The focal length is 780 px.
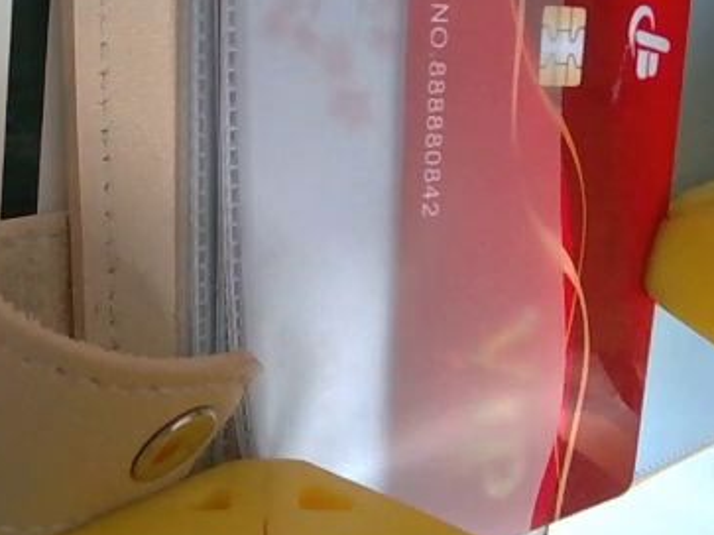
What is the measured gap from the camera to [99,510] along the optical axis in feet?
0.24

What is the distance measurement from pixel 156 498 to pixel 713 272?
3.54 inches

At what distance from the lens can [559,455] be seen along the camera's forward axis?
13.0 centimetres

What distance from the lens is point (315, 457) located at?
3.92 inches

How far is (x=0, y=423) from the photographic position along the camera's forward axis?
0.07 meters

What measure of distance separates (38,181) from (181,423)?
0.095 feet

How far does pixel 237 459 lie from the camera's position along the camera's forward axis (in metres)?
0.09

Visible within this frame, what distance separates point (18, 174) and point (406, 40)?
0.160ft

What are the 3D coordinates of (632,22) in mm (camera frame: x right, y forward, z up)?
(41, 120, 37)

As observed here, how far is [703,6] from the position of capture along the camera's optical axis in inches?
5.34

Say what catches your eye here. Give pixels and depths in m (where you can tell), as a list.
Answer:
- clear sleeve (317, 93)
- snap strap (44, 368): 0.064 m

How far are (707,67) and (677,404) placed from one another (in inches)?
2.45

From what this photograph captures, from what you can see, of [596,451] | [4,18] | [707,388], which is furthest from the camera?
[707,388]

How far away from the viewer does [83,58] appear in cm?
7.5

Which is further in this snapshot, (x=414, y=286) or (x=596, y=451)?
(x=596, y=451)

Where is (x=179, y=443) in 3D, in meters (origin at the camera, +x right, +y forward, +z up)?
(-0.018, 0.077, -0.017)

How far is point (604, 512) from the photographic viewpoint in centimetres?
16.5
